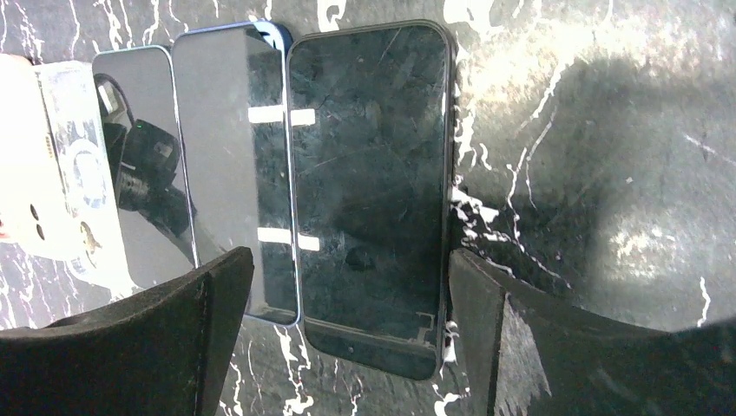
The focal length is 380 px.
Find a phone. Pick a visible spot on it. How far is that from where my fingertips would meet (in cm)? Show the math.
Where the fingertips would meet: pixel (348, 256), depth ≈ 14.9 cm
Phone: pixel (369, 73), depth ≈ 14.9 cm
Ahead = object depth - fingertip depth = 14.9 - 14.9 = 0.0 cm
Right of the fingertips ≈ 0.8 cm
Down from the fingertips ≈ -7.3 cm
Total distance = √(ahead² + right² + down²) = √(0.0² + 0.8² + (-7.3)²) = 7.3 cm
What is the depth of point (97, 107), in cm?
23.4
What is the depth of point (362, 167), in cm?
16.1
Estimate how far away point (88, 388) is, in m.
0.061
